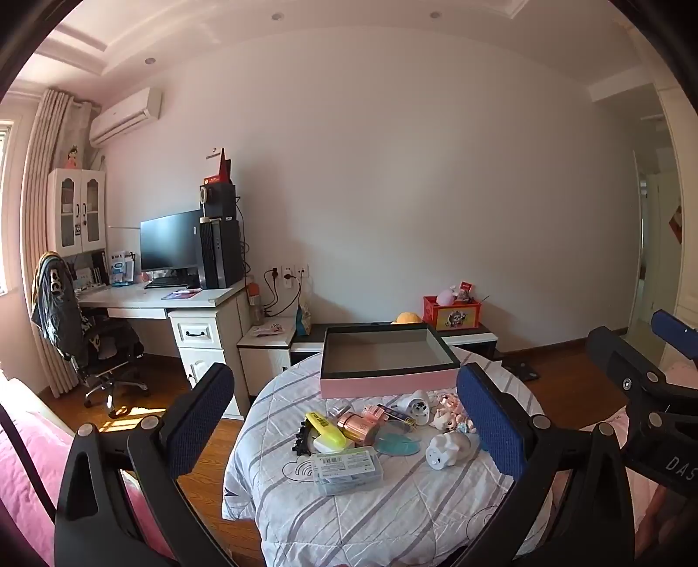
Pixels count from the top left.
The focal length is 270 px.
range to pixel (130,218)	159 cm
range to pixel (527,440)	5 cm
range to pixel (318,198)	157 cm
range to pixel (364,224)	160 cm
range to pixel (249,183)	155 cm
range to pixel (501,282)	167 cm
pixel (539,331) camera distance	175 cm
